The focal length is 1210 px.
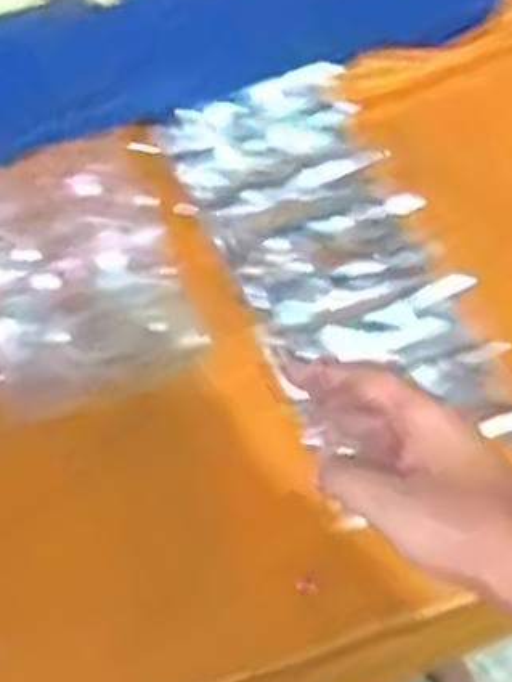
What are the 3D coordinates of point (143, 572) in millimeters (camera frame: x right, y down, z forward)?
(-79, 159, 848)

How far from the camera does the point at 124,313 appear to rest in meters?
0.856

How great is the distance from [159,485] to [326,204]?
0.784 feet

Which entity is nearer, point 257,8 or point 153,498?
point 153,498

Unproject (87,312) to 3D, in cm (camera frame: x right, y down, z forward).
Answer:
(-12.1, -2.1, 85.9)

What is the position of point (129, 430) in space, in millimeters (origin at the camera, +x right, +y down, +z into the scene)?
(-88, 62, 837)

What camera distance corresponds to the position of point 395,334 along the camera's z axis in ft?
2.868

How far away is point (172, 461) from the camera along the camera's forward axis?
848 mm

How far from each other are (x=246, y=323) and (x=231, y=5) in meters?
0.282

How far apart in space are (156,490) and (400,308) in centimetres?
21.4

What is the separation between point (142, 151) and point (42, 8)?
5.29 inches

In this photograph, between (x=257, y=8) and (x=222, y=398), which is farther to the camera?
(x=257, y=8)

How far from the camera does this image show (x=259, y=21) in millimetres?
971

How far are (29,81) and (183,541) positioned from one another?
0.370m

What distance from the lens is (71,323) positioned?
85.5 cm

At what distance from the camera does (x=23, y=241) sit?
889 mm

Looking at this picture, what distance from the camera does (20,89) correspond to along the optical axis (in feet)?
3.024

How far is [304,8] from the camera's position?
97.0cm

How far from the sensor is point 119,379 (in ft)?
2.735

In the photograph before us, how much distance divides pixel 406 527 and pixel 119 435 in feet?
1.037
